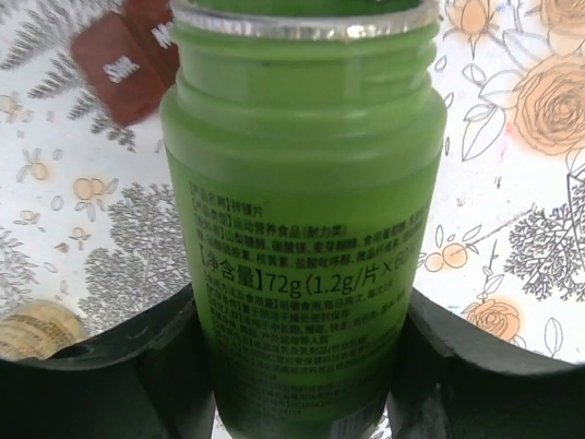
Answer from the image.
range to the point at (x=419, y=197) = 0.07 meters.
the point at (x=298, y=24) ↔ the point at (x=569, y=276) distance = 0.20 meters.
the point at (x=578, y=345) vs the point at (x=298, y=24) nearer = The point at (x=298, y=24).
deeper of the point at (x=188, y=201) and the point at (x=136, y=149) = The point at (x=136, y=149).
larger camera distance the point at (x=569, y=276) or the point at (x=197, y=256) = The point at (x=569, y=276).
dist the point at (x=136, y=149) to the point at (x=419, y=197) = 0.17 meters.
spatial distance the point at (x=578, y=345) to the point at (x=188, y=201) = 0.22 meters.
